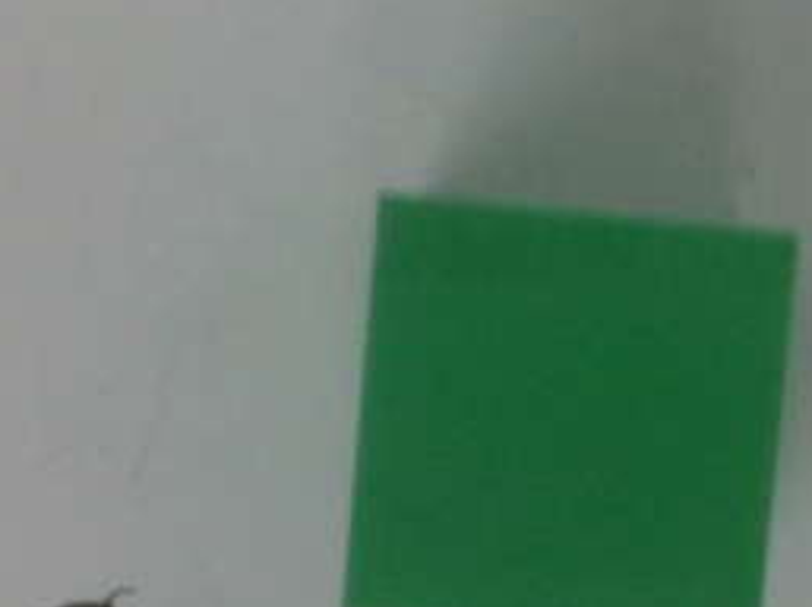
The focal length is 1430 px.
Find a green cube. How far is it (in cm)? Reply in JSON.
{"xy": [576, 425], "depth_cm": 17.1}
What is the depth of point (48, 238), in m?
0.213
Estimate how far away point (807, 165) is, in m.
0.214
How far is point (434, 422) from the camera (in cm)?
17.1
